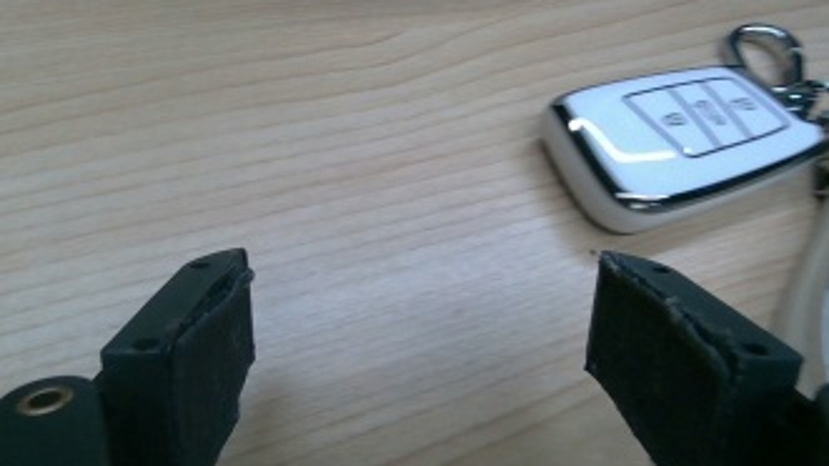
depth of the key fob: 0.13 m
the key fob longest visible dimension: 0.06 m
